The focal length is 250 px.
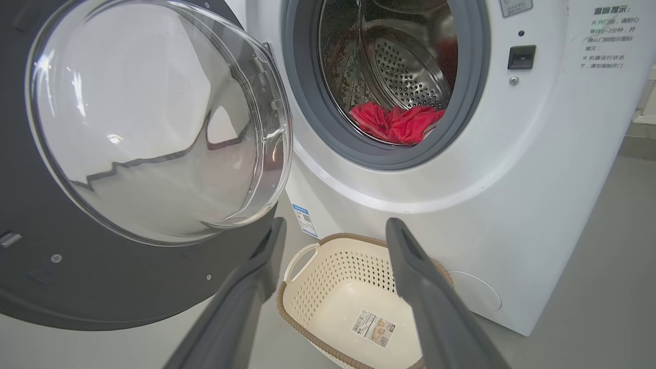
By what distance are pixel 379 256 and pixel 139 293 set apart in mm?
405

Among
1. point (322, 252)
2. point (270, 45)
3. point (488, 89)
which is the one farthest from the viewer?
point (322, 252)

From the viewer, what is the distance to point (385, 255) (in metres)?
0.506

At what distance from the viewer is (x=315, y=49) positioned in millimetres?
462

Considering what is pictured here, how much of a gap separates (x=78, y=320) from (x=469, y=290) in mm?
516

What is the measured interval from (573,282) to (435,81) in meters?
0.524

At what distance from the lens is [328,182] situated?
21.05 inches

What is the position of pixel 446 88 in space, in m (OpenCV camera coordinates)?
(0.296, -0.238, 0.618)

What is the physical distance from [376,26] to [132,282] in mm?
694

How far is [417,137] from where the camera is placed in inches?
15.82

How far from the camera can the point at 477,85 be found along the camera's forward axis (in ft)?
0.900

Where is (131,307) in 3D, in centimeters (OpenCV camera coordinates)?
(-19.2, 12.1, 23.8)

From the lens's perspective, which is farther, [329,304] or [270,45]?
[329,304]

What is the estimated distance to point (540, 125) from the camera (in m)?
0.243

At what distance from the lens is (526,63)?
23.6 centimetres

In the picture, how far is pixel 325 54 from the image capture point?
0.505 m

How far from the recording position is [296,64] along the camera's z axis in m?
0.441

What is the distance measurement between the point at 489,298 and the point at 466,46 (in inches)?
15.23

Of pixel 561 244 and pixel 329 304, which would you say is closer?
pixel 561 244

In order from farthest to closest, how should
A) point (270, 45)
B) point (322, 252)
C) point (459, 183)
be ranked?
point (322, 252), point (270, 45), point (459, 183)

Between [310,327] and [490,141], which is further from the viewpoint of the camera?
[310,327]

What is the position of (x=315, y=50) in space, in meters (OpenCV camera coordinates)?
(-0.022, -0.247, 0.462)

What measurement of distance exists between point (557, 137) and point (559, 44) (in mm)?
85
